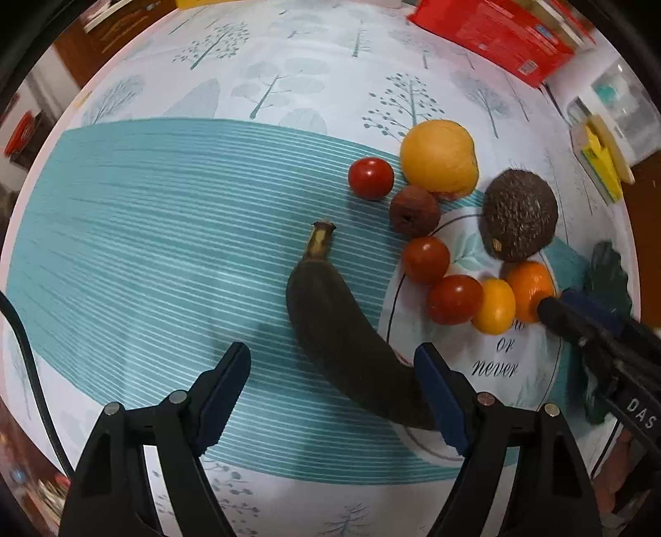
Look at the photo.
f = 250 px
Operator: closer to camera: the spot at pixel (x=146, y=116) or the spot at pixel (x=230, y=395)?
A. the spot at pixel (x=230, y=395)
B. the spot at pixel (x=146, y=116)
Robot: A. the spot at pixel (x=230, y=395)
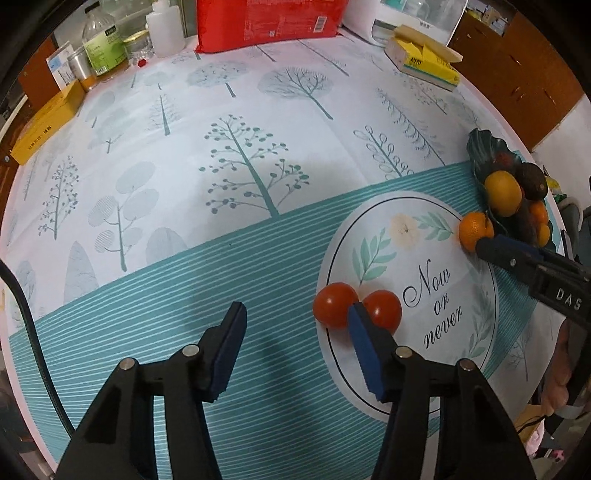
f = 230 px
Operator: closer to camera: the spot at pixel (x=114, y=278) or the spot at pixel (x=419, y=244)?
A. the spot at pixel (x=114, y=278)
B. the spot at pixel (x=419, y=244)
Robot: A. the spot at pixel (x=114, y=278)
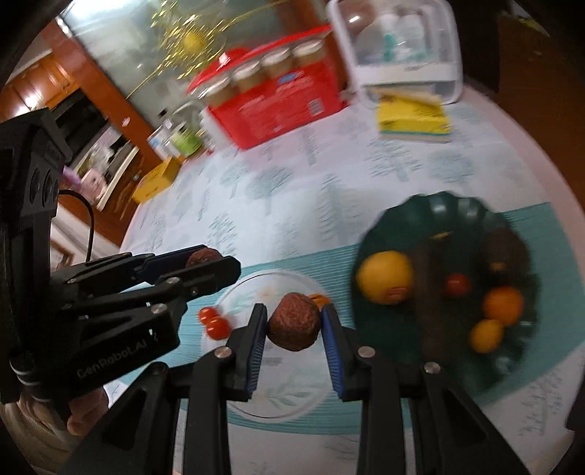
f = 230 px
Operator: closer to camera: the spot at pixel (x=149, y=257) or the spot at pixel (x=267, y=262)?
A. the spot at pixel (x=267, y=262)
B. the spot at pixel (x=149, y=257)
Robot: B. the spot at pixel (x=149, y=257)
